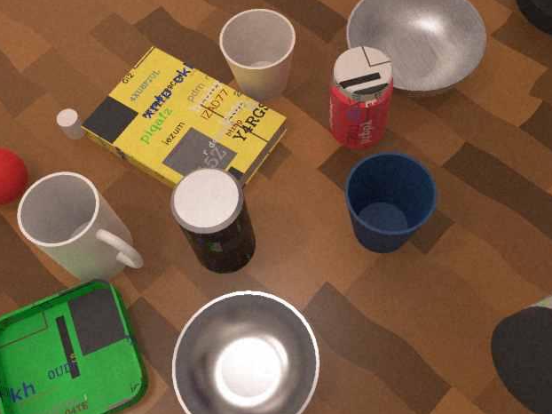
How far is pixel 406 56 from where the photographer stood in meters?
0.720

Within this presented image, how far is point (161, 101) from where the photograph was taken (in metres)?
0.687

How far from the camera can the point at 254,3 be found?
776 millimetres

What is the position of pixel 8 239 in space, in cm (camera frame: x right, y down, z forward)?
(-29.7, 3.6, 65.5)

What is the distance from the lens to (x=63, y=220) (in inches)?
24.50

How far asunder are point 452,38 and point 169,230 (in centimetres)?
41.3

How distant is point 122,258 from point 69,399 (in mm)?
146

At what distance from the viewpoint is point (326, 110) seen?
699 mm

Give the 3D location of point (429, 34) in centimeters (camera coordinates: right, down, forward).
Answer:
(19.2, -21.6, 73.0)

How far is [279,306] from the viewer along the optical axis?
22.64 inches

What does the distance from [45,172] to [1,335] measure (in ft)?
0.626

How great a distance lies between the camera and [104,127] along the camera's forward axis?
2.222 feet

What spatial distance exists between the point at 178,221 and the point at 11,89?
366 mm

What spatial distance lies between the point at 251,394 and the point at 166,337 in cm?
10.6

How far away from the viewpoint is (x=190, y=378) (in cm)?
56.2

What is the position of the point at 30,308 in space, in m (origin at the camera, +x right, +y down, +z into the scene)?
(-0.249, 0.103, 0.597)

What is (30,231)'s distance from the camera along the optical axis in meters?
0.556

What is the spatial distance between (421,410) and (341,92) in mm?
323
